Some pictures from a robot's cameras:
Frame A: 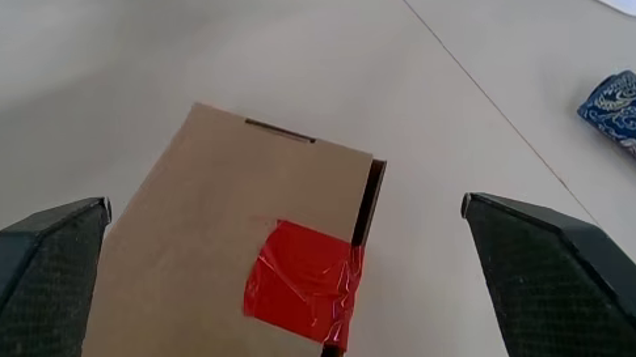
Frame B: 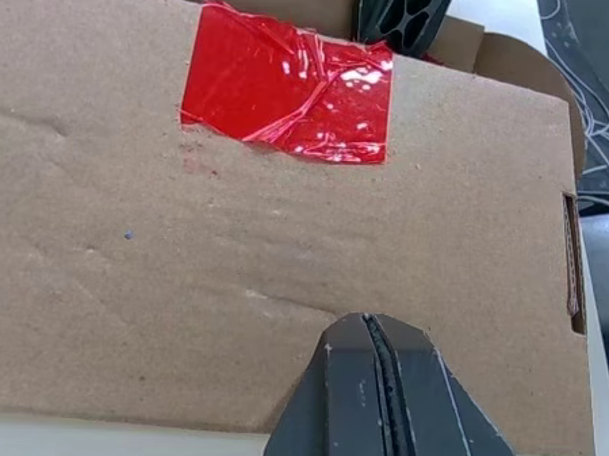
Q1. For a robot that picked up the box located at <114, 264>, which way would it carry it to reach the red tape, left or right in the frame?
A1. right

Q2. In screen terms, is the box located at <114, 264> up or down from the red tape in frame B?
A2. down

